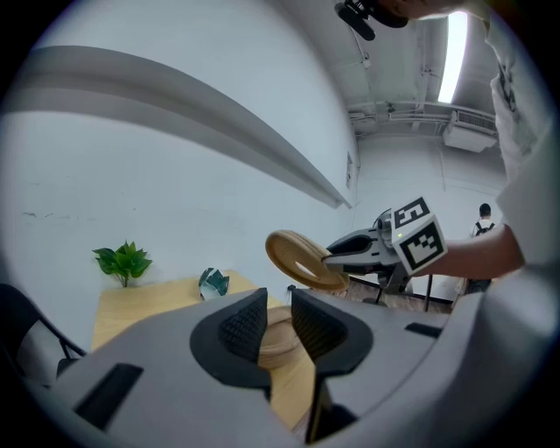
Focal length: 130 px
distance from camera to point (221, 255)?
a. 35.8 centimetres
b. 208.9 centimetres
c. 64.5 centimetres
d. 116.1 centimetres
c. 64.5 centimetres
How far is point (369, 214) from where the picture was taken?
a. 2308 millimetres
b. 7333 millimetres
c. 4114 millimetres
a. 2308 millimetres
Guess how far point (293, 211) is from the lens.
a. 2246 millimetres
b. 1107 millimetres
b. 1107 millimetres
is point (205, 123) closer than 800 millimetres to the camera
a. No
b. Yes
b. Yes
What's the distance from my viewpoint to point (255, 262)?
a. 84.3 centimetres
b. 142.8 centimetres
a. 84.3 centimetres
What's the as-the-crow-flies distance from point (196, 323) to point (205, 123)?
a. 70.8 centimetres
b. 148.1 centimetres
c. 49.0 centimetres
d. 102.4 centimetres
a. 70.8 centimetres
